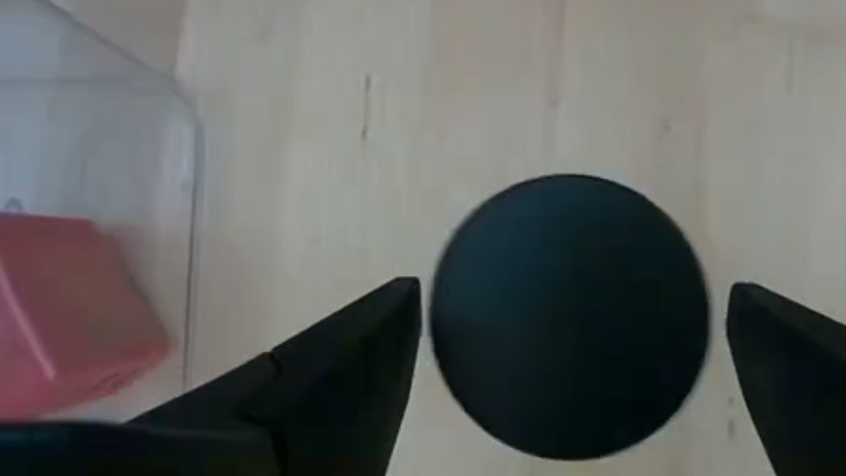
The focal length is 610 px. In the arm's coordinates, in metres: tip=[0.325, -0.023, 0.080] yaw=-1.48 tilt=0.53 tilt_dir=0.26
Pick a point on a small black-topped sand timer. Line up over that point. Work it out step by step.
Small black-topped sand timer: at (570, 315)
Spot straight below the gripper: (571, 306)
Offset right in the image ≈ 0.001 m
Offset up in the image ≈ -0.001 m
Image right, in the arm's axes = (cos(yaw), sin(yaw)) = (cos(-1.48), sin(-1.48)) = (0.091, -0.996)
Image up, in the arm's axes = (-sin(yaw), cos(yaw)) = (0.996, 0.091)
Move = offset right · image right + offset up · image up = 0.001 · (0.091, -0.996) + (-0.001) · (0.996, 0.091) = (-0.001, -0.001) m
New position = tip + move = (0.325, -0.023) + (-0.001, -0.001) = (0.324, -0.024) m
Length of the move = √((-0.001)² + (-0.001)²) = 0.001 m
Lined up to begin with (within 0.02 m)? 0.001 < 0.02, so yes
